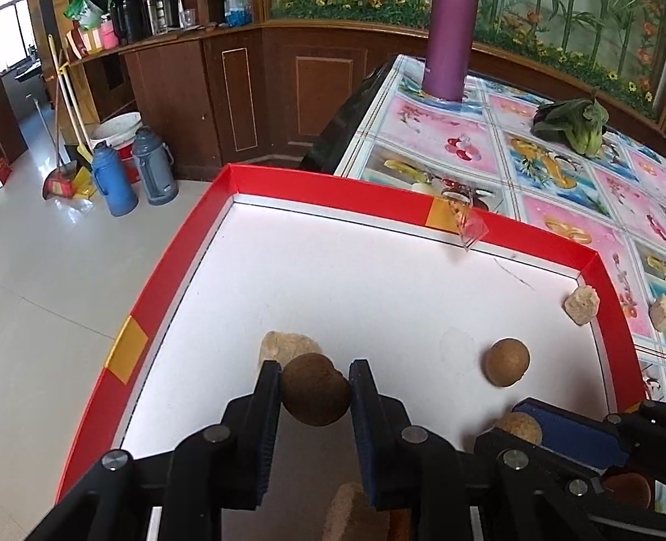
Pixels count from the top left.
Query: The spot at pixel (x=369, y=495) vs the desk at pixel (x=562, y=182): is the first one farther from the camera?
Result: no
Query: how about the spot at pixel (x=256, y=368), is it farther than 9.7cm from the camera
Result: yes
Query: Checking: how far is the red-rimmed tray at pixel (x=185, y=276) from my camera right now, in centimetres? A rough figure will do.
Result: The red-rimmed tray at pixel (x=185, y=276) sits about 16cm away.
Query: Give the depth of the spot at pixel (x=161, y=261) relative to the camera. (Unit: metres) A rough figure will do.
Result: Close to 0.14m.
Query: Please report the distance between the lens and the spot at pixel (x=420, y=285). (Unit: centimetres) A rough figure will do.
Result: 18cm or so.
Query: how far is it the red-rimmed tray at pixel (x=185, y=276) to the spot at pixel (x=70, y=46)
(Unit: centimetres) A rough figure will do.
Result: Somewhere around 184cm.
